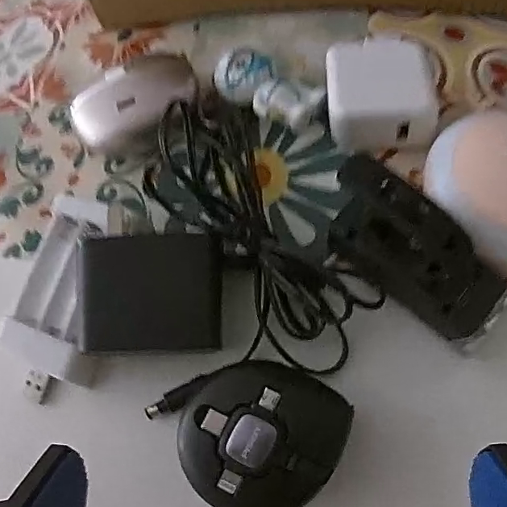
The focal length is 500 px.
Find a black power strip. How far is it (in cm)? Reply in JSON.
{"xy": [419, 258], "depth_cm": 16.3}
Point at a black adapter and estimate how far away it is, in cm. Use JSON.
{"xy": [149, 294], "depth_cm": 16.7}
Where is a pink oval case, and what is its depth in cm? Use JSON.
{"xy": [129, 101], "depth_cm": 19.6}
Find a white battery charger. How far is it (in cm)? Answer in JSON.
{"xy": [48, 306], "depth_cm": 19.8}
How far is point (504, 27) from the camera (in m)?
0.22
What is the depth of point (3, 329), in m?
0.19
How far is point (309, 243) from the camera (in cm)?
19.8
